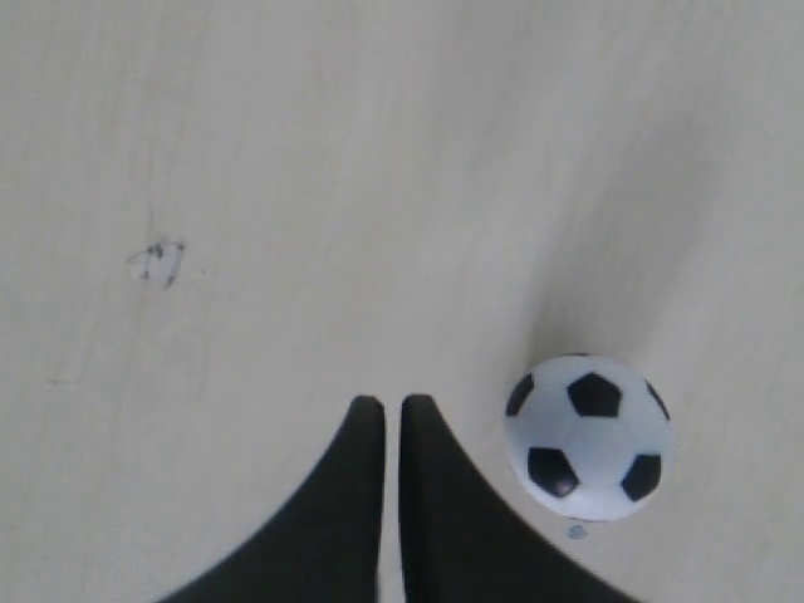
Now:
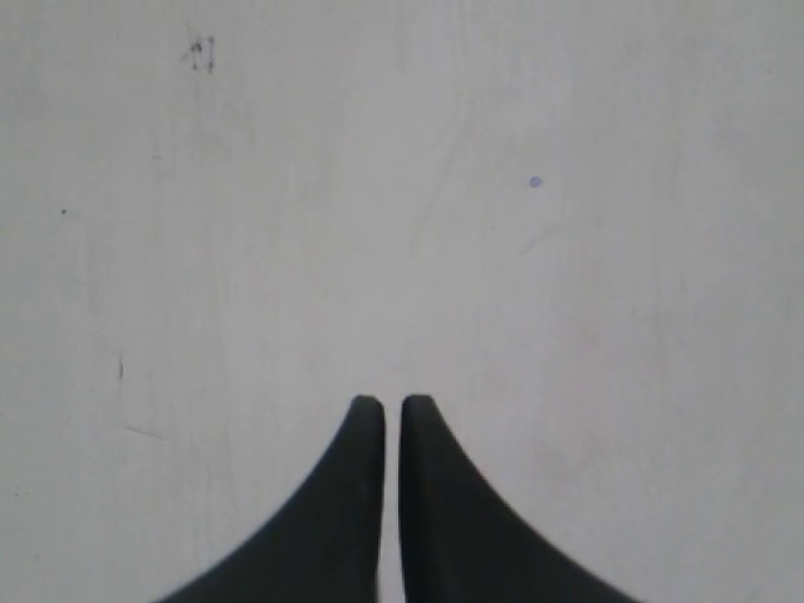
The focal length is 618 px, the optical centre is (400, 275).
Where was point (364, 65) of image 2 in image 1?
[393, 336]
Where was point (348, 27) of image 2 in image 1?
[386, 281]
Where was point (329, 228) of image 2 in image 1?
hidden
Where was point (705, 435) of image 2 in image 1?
out of view
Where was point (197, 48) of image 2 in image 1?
[157, 252]
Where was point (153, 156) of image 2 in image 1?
[48, 382]
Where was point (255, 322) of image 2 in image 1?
out of view
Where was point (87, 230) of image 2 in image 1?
out of view
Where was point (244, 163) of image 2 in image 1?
[180, 421]
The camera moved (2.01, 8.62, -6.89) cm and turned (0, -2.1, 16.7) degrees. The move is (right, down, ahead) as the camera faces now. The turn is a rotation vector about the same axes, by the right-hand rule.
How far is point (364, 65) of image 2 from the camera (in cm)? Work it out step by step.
Match in image 1: (393, 336)
Lens distortion: small
Corrected for the turn = (393, 336) rotated by (0, 2.1, -16.7) degrees = (433, 332)
Shift in y = 332 - 65 = 267 px
Pixels from centre = 332 - 275 = 57 px
Depth = (focal length * move down - pixels from centre * move ahead) / shift = (618 * 8.62 - 57 * (-6.89)) / 267 = (5327.16 - (-392.73)) / 267 = 5719.89 / 267 = 21.4 cm
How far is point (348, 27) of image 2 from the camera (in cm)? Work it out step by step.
Match in image 1: (386, 281)
Lens distortion: small
Corrected for the turn = (386, 281) rotated by (0, 2.1, -16.7) degrees = (411, 281)
Shift in y = 281 - 27 = 254 px
Pixels from centre = 281 - 275 = 6 px
Depth = (focal length * move down - pixels from centre * move ahead) / shift = (618 * 8.62 - 6 * (-6.89)) / 254 = (5327.16 - (-41.34)) / 254 = 5368.5 / 254 = 21.1 cm
